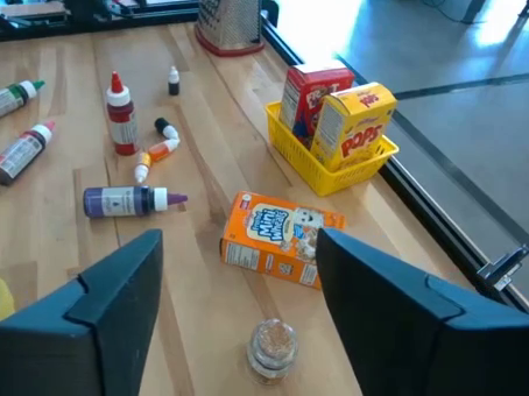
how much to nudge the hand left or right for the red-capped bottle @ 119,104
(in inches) left 5.0 in
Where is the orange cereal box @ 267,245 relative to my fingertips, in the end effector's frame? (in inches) right 1.8 in, then down 5.5 in, then forward 9.5 in
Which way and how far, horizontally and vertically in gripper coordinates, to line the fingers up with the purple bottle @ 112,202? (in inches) left 4.9 in, then down 4.6 in
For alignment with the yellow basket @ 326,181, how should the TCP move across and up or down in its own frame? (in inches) right 5.1 in, then down 4.1 in
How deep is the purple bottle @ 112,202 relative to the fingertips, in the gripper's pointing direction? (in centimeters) approximately 30.3 cm
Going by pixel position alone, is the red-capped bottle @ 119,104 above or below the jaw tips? above
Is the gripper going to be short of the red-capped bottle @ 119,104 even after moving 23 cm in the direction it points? yes
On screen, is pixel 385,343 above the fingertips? no
